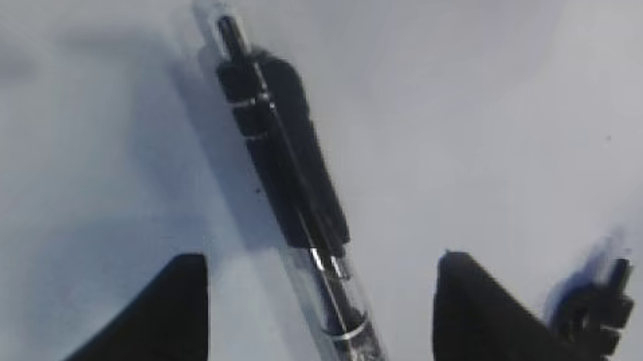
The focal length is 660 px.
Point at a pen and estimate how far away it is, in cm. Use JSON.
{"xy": [261, 85], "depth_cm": 13.2}
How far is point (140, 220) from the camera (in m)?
0.139
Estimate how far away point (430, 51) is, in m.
0.150
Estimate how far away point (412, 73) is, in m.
0.150
